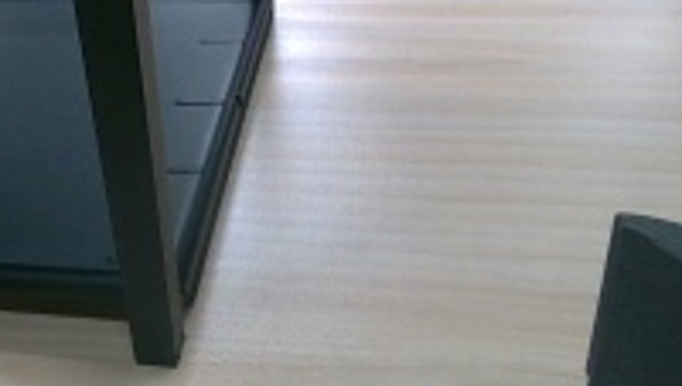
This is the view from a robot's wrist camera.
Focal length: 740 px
**Question:** closer to camera: point (x=520, y=220) or point (x=315, y=339)?
**Answer:** Point (x=315, y=339)

**Question:** Work out how far point (x=516, y=186) is from point (x=308, y=70). A rough figure will do. Say it as you would aloud.
**Answer:** Ten centimetres

**Question:** Camera-to-point (x=523, y=66) range? A rough figure will do. Say it as you would aloud.
**Answer:** Thirty-three centimetres

**Question:** Which of point (x=308, y=70) and point (x=69, y=124) is at the front, depth-wise?
**Answer:** Point (x=69, y=124)

